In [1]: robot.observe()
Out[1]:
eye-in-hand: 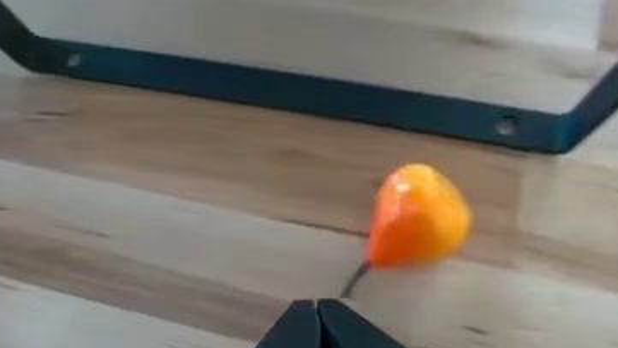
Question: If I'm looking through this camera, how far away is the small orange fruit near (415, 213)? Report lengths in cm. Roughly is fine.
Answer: 17

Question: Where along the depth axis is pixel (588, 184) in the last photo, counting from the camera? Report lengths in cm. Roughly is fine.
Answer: 20

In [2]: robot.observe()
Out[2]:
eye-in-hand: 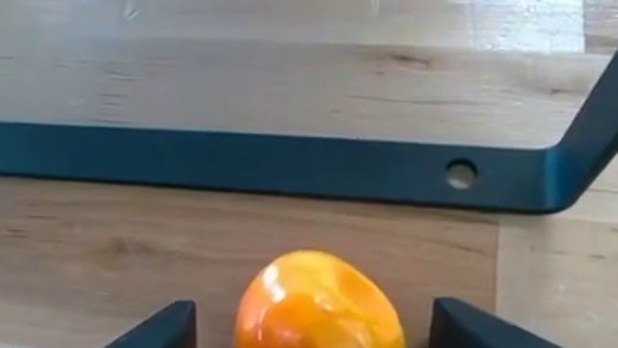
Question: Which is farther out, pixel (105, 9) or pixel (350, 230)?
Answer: pixel (105, 9)

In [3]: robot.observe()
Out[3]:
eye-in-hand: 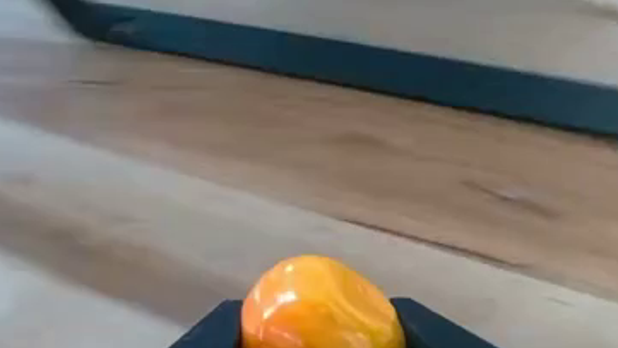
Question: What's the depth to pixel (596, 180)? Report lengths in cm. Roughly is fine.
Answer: 15

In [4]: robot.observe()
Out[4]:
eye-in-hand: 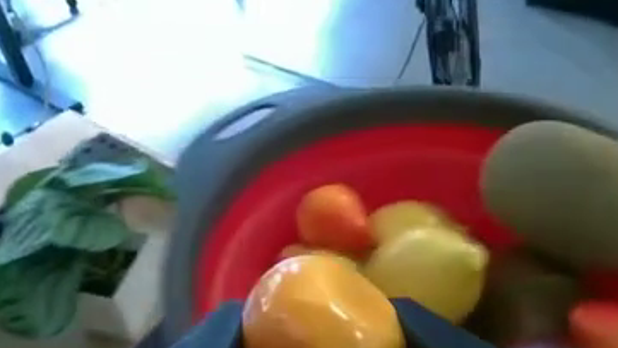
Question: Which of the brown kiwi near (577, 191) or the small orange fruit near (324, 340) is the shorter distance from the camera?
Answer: small orange fruit

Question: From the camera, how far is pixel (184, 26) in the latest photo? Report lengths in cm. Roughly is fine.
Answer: 270

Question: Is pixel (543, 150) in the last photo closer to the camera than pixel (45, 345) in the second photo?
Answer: no

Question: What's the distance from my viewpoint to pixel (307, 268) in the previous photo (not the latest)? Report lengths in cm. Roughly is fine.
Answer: 10

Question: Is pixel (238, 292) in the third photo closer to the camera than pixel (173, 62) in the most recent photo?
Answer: yes

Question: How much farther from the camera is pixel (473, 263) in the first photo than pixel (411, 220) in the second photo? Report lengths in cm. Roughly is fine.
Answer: 7

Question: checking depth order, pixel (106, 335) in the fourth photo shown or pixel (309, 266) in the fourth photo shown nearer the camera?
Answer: pixel (309, 266) in the fourth photo shown

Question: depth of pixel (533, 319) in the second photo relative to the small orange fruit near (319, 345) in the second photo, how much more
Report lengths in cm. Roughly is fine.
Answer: 2

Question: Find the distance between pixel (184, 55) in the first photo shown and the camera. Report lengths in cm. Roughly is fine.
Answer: 22

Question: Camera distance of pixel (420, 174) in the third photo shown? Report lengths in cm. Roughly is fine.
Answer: 16

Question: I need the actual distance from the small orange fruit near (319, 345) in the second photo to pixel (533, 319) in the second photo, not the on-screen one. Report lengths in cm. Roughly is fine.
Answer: 5

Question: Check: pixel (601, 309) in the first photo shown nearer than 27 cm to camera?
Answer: yes

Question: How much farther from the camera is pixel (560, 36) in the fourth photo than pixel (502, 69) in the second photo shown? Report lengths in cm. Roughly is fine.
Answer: 230

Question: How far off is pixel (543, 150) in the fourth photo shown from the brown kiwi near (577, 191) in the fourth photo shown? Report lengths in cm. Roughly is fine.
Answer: 2

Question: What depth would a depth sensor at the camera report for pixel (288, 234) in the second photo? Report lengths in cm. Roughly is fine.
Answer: 13

